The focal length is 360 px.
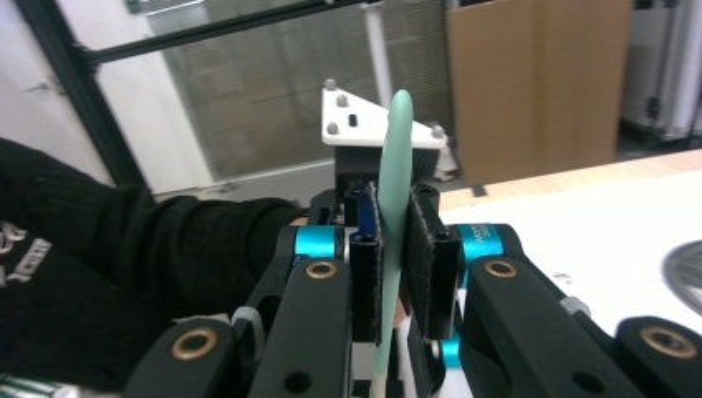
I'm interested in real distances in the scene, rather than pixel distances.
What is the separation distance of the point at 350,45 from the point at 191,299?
7.624 ft

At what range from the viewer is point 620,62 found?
61.76 inches

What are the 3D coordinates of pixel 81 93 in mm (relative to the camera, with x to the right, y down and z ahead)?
(-758, -294, 1005)

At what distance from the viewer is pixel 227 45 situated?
2.41 meters

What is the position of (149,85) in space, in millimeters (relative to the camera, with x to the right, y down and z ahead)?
(-1419, -796, 2523)

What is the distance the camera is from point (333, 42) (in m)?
2.39

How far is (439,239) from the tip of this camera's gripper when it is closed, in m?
0.04

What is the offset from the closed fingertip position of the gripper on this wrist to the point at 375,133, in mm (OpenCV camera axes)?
(4, -42, 85)

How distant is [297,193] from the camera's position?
242.2cm

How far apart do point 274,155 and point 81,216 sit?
7.869 ft

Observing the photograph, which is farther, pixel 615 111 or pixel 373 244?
pixel 615 111

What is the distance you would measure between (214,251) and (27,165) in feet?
0.68

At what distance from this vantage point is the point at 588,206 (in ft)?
1.54

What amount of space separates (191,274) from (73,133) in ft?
9.03

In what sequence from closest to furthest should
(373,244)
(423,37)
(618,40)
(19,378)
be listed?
(373,244)
(19,378)
(618,40)
(423,37)

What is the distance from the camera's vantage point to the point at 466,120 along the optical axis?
174.5 centimetres

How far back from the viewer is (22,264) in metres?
0.31

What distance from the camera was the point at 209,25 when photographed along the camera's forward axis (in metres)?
1.07

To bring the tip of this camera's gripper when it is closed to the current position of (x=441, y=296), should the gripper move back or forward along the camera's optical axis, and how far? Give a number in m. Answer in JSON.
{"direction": "back", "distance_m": 0.031}

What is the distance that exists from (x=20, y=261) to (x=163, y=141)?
8.801 feet

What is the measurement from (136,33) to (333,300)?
115.12 inches

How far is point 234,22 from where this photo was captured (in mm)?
1058

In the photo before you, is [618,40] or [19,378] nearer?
[19,378]

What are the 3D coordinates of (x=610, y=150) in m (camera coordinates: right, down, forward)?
(1.257, -0.234, 1.734)

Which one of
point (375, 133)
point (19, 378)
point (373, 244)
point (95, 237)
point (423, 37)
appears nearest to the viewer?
point (373, 244)

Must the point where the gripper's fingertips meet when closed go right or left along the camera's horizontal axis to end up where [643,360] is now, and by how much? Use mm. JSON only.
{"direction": "right", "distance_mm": 32}

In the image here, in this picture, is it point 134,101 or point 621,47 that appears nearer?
point 621,47
